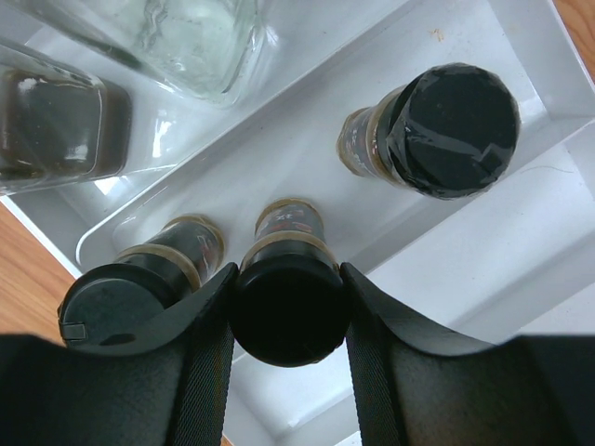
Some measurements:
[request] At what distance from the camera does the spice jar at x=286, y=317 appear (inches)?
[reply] 4.3 inches
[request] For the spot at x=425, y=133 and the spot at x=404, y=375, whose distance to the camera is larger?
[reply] the spot at x=425, y=133
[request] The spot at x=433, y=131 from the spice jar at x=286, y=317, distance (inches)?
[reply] 2.8 inches
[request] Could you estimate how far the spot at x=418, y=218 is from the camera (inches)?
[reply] 8.5 inches
